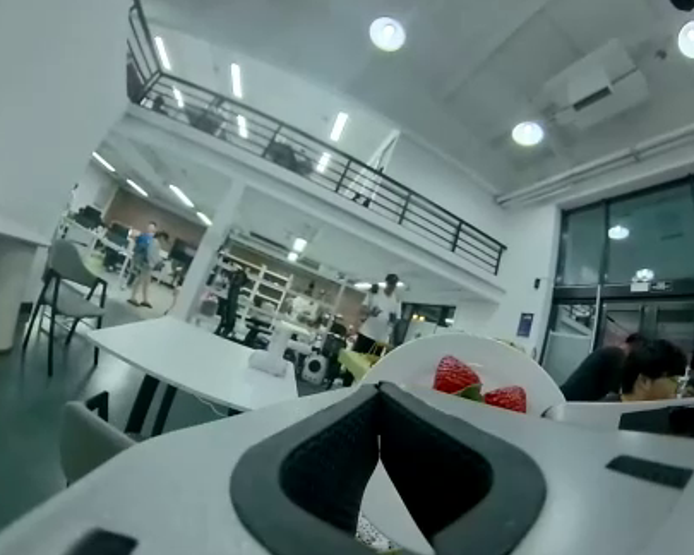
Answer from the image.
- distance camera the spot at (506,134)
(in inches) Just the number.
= 165.5
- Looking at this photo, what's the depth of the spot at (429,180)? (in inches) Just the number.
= 189.0
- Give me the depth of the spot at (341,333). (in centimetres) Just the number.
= 412.5
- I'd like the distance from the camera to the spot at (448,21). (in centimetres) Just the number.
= 268.9
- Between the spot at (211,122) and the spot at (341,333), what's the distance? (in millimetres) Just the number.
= 4115
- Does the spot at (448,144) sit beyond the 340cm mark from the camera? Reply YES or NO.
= YES
